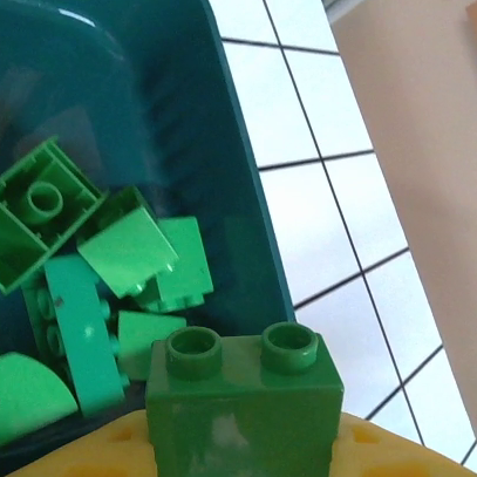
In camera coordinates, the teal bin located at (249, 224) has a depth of 225 mm.
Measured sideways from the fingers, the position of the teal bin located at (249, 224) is 10 mm right.
